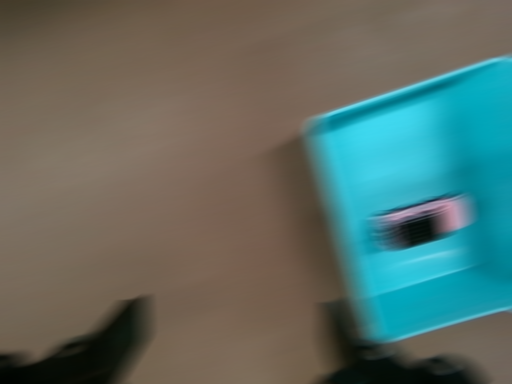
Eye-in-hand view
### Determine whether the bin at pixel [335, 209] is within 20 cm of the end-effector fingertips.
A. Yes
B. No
B.

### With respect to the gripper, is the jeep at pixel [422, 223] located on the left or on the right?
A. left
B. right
B.

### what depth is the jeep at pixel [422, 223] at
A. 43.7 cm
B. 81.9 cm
A.

